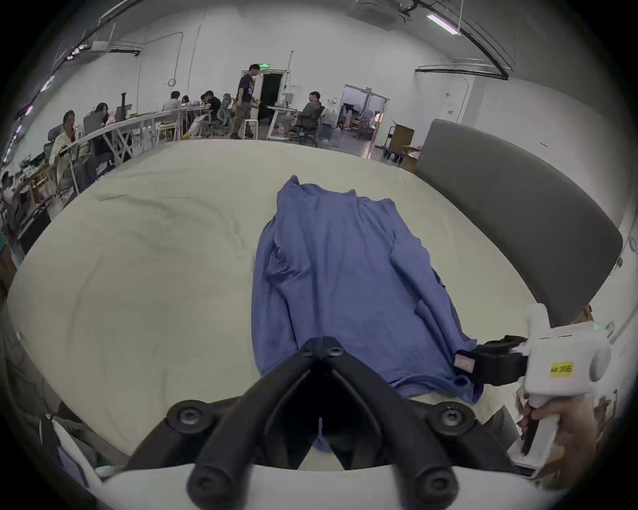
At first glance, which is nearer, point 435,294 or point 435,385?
point 435,385

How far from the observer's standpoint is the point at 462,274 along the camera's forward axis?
40.7cm

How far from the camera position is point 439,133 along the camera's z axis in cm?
98.1

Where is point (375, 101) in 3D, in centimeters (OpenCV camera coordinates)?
(203.0, -560.8, 516.6)

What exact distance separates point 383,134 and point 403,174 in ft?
22.037

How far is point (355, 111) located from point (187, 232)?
746.4 cm

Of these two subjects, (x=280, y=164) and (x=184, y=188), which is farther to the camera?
(x=280, y=164)

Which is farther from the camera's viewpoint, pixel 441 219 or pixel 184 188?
pixel 441 219

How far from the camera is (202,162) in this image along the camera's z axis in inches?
24.67

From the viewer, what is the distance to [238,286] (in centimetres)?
26.3

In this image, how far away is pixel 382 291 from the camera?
12.20 inches

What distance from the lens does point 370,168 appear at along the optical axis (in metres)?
1.005

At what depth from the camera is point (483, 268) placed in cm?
46.2

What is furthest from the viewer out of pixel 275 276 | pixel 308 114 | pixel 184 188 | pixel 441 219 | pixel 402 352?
pixel 308 114

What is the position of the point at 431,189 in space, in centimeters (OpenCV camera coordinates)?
(72.3, -42.6, 104.0)

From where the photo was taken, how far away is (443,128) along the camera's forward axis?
0.932 meters

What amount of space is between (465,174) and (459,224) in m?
0.428

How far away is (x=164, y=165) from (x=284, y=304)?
0.838 metres

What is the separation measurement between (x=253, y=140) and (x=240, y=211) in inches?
38.71

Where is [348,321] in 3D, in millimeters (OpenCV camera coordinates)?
(41, 94, 257)

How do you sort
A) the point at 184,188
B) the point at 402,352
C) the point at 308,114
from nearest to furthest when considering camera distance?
the point at 402,352 → the point at 184,188 → the point at 308,114

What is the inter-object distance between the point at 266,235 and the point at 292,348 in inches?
8.75

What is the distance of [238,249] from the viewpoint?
0.317 meters
